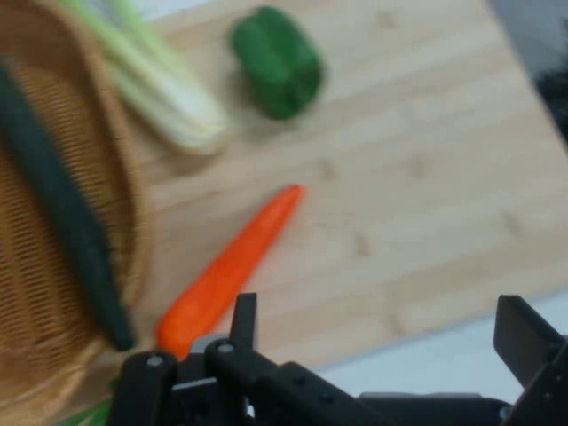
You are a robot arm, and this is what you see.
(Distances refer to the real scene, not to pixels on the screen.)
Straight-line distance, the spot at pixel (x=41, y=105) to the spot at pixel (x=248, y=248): 9.5 in.
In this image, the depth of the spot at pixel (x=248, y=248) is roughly 17.3 in.
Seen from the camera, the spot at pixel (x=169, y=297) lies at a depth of 17.8 in.
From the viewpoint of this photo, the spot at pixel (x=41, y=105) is 19.6 in away.
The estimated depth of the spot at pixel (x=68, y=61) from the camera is 19.1 in.
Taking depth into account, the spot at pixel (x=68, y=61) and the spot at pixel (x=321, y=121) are 9.1 in apart.
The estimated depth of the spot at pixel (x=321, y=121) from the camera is 19.1 in.
